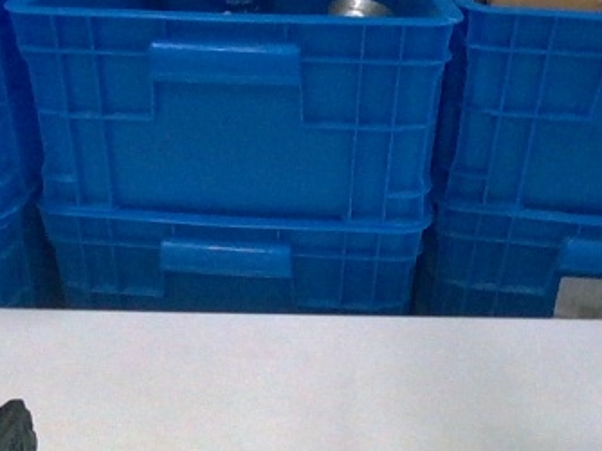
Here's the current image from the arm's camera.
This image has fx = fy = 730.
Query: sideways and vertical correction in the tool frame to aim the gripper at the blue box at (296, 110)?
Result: It's 8 mm to the right and 115 mm down in the gripper's frame.
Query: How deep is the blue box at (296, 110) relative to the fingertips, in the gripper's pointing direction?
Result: Around 432 mm to go.
